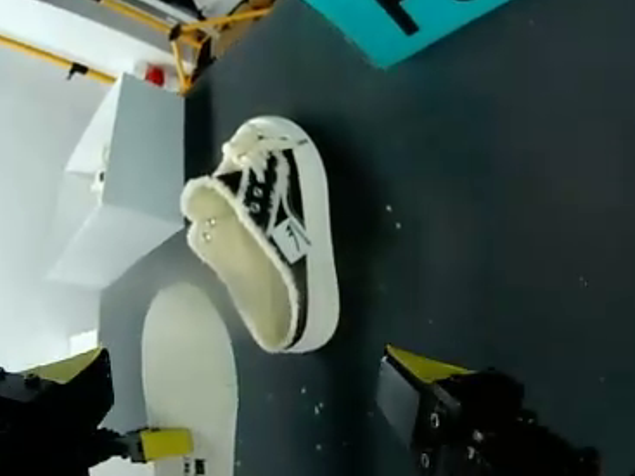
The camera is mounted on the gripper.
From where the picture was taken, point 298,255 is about 314 mm away.
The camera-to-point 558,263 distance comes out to 216 mm.
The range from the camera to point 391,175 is 322 mm.
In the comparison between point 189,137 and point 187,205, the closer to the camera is point 187,205.
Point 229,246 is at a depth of 337 mm.
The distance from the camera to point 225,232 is 336 mm.
